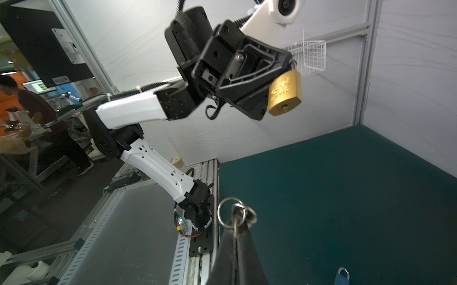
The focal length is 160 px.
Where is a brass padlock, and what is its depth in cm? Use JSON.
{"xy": [284, 96], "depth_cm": 11.0}
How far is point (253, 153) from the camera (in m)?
0.83
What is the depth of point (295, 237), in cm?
44.1
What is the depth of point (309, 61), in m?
0.62
